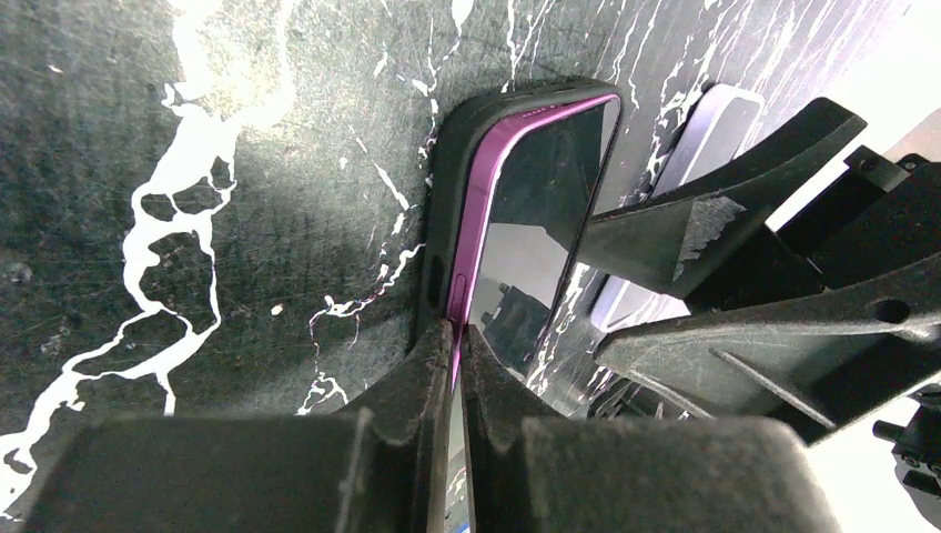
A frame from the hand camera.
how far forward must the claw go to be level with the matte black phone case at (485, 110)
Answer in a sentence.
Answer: Looking down the gripper's axis, the fingertips are behind the matte black phone case by 0.023 meters.
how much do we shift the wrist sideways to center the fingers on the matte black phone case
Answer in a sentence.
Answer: Relative to the jaws, the side-to-side position of the matte black phone case is 0.008 meters right.
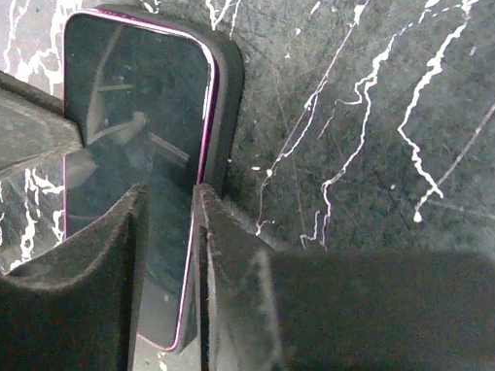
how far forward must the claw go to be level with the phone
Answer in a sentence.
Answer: Looking down the gripper's axis, the fingertips are behind the phone by 0.035 meters.
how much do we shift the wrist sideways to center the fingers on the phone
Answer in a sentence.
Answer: Relative to the jaws, the side-to-side position of the phone is 0.006 meters left.
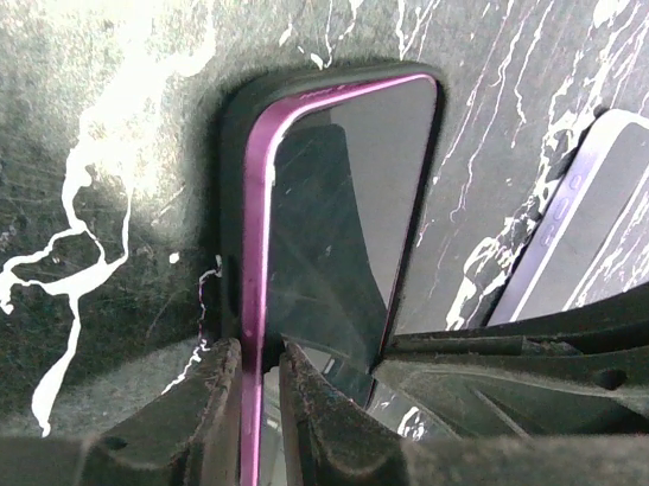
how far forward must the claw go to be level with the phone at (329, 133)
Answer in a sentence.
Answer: Looking down the gripper's axis, the fingertips are behind the phone at (329, 133) by 0.027 meters.
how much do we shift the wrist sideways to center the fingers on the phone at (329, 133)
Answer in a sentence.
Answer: Relative to the jaws, the side-to-side position of the phone at (329, 133) is 0.018 meters right.
